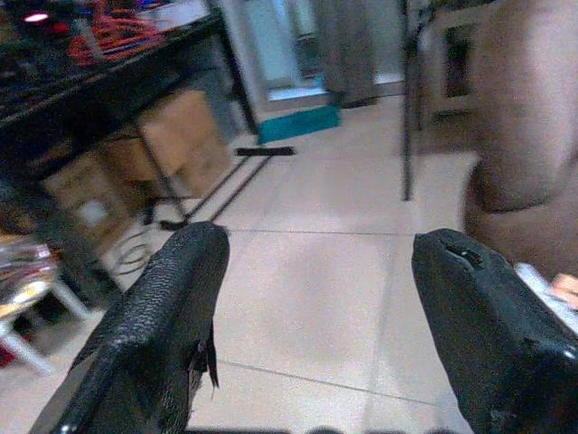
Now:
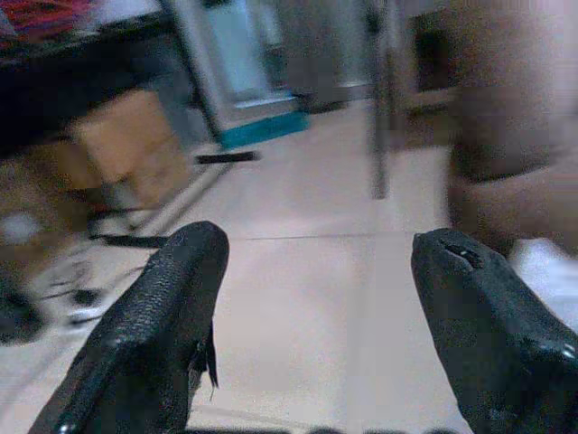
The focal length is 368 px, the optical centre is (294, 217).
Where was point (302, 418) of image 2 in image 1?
[337, 383]
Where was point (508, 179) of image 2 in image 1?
[511, 213]
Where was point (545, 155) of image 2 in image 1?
[545, 196]
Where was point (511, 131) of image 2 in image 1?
[515, 180]
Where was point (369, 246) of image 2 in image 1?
[395, 244]
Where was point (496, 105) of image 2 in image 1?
[504, 161]
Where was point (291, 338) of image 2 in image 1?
[328, 320]
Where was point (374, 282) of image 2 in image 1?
[398, 277]
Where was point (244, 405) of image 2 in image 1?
[291, 371]
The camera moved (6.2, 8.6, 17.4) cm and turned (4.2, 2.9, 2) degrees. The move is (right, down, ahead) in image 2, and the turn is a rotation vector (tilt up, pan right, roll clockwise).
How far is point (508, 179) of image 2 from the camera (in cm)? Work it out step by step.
In image 1: (511, 213)
Lens distortion: small
With the camera's turn undone = (511, 213) rotated by (-4.2, -2.9, -2) degrees = (487, 233)
Shift in y = 233 - 179 = 54 px
Pixels from centre = 233 - 217 = 16 px
Depth = (focal length * move down - pixels from centre * move ahead) / shift = (368 * 8.6 - 16 * 17.4) / 54 = (3164.8 - 278.4) / 54 = 2886.4 / 54 = 53.5 cm
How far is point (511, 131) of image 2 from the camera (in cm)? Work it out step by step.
In image 1: (515, 180)
Lens distortion: small
With the camera's turn undone = (515, 180) rotated by (-4.2, -2.9, -2) degrees = (488, 201)
Shift in y = 201 - 131 = 70 px
Pixels from centre = 201 - 217 = -16 px
Depth = (focal length * move down - pixels from centre * move ahead) / shift = (368 * 8.6 - (-16) * 17.4) / 70 = (3164.8 - (-278.4)) / 70 = 3443.2 / 70 = 49.2 cm
